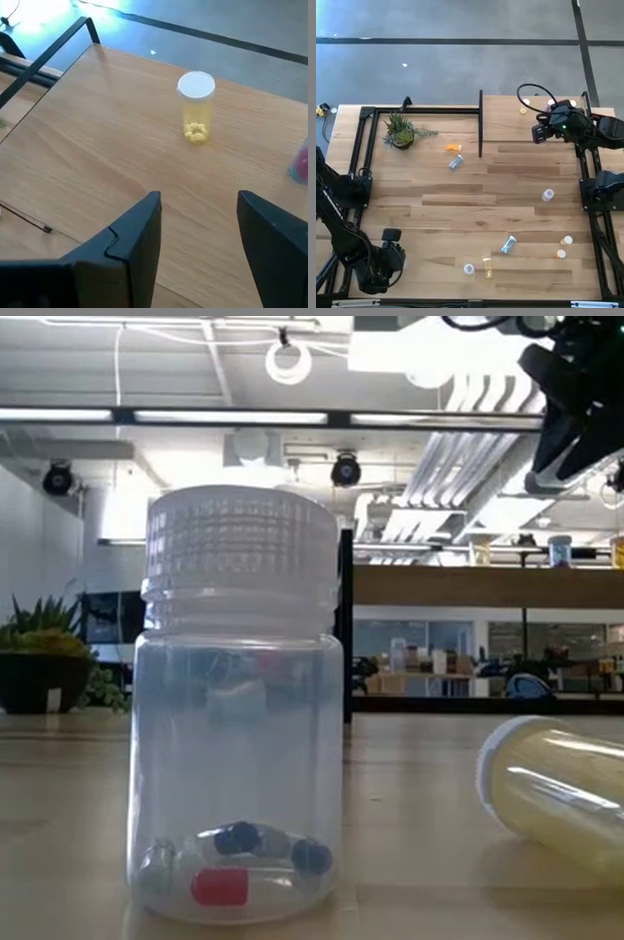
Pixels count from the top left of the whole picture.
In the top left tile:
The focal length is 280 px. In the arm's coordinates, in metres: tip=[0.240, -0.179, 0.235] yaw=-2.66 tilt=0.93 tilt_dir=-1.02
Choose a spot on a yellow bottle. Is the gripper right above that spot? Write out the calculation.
Yellow bottle: at (196, 108)
Going straight down, the gripper lands at: (205, 258)
Offset right in the picture ≈ -0.001 m
Offset up in the picture ≈ 0.094 m
Picture right, in the arm's axes = (cos(yaw), sin(yaw)) = (cos(-2.66), sin(-2.66)) = (-0.886, -0.463)
Picture up, in the arm's axes = (-sin(yaw), cos(yaw)) = (0.463, -0.886)
Move = offset right · picture right + offset up · picture up = -0.001 · (-0.886, -0.463) + 0.094 · (0.463, -0.886) = (0.044, -0.083) m
Goal = tip + move = (0.240, -0.179) + (0.044, -0.083) = (0.284, -0.262) m
Length of the move = √(0.044² + (-0.083)²) = 0.094 m
Lined up (within 0.02 m)? 0.094 ≥ 0.02, so no
